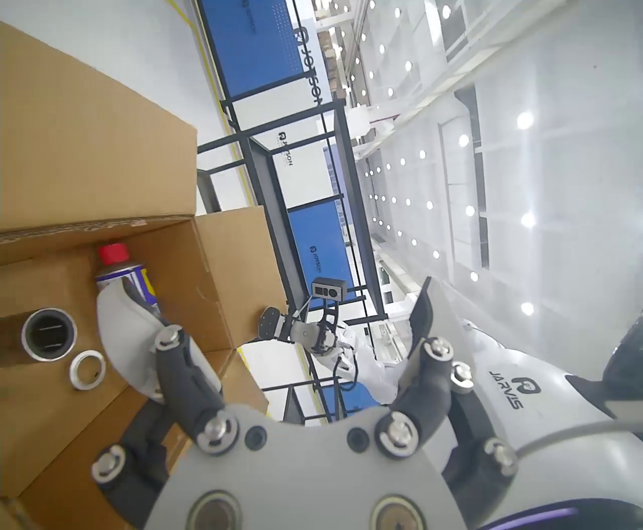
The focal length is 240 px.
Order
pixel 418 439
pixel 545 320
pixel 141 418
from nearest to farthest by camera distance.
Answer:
pixel 418 439, pixel 141 418, pixel 545 320

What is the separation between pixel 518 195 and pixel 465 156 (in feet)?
4.10

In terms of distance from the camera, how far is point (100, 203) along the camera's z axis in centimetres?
19.7

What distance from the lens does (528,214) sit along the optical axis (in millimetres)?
3618

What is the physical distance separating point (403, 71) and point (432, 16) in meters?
1.03

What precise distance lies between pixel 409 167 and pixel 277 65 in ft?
13.54

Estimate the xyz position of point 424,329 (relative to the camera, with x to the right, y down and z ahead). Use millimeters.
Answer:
(46, 24, 94)

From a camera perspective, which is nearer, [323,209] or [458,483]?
[458,483]

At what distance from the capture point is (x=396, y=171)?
6.17 metres

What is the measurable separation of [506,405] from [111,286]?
1.441 ft

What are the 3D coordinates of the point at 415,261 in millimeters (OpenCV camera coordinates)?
(2893, -215, 6383)

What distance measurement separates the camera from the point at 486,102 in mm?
3750

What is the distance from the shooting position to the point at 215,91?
2702 mm

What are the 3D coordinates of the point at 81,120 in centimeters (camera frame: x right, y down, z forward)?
(-17.1, -11.3, 16.7)

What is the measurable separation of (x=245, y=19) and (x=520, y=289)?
5.73 m

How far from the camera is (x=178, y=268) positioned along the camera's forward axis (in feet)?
1.24

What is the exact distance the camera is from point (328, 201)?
3059 mm

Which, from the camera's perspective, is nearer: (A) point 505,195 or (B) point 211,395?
(B) point 211,395

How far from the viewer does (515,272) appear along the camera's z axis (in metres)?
4.07

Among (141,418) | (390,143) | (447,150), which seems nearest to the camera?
(141,418)

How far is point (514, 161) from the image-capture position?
3.61 metres

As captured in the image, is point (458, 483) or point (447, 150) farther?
point (447, 150)

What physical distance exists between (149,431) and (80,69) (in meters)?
0.24
